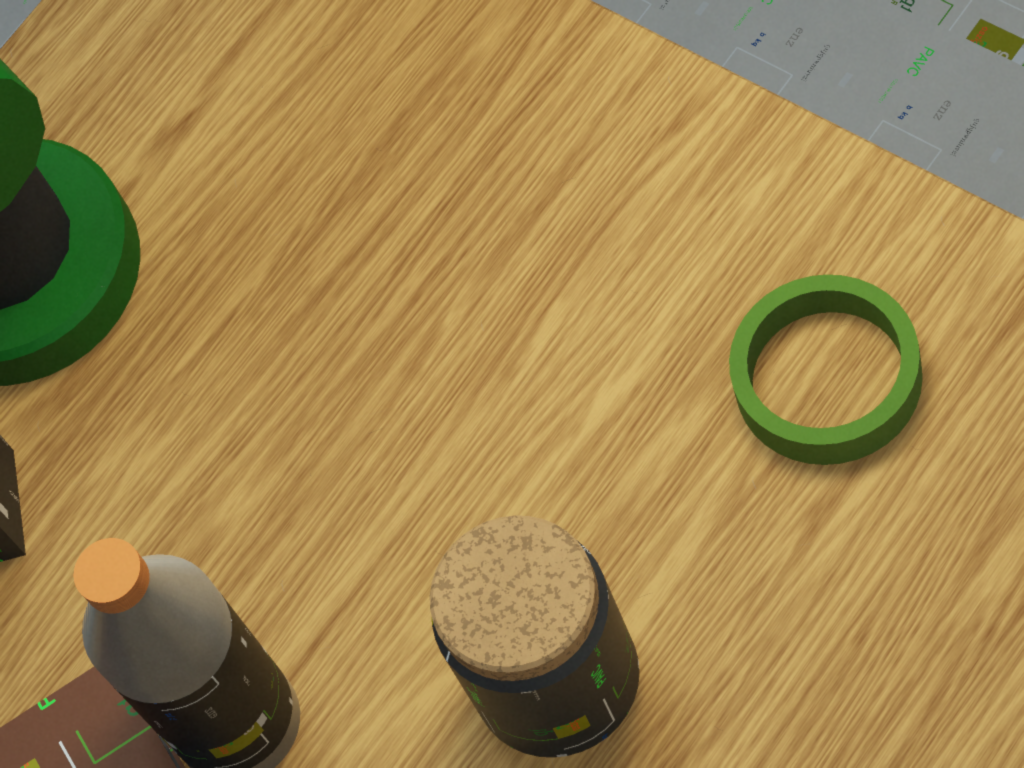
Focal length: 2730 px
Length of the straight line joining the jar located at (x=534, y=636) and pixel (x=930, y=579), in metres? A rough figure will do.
0.2 metres
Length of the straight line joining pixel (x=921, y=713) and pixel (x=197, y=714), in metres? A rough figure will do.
0.3 metres
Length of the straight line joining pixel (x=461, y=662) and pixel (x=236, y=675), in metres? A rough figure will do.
0.1 metres
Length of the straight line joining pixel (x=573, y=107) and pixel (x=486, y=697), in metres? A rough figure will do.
0.4 metres
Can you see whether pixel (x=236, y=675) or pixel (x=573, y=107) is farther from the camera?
pixel (x=573, y=107)
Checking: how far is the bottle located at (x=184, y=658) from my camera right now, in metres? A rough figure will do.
1.2 metres
